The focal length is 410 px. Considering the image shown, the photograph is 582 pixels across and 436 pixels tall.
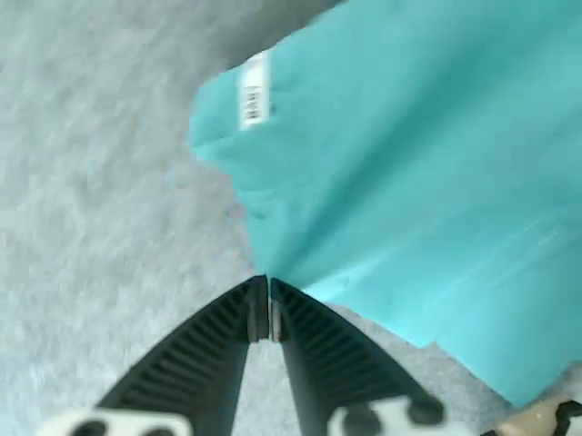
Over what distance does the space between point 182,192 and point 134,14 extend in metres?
0.08

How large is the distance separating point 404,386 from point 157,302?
6.41 inches

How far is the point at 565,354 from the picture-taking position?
0.21 metres

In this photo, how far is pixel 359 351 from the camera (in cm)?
9.8

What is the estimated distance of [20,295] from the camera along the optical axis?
0.22 metres

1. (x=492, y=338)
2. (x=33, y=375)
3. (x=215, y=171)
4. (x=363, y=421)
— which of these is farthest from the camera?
(x=33, y=375)

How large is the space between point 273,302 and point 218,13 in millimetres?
121

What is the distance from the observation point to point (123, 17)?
0.563 feet

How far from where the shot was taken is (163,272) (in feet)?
0.69

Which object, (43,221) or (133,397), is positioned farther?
(43,221)

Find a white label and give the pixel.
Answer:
(254, 99)

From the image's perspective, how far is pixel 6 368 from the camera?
9.38 inches

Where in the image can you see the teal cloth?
(409, 163)

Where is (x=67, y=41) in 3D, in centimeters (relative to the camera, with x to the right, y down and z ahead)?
(-9.5, -7.7, 17.7)

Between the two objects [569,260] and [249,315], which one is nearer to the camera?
[249,315]

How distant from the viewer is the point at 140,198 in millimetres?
198

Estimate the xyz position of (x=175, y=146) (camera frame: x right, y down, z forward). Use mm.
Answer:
(-53, -33, 189)

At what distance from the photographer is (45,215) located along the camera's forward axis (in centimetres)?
20.4
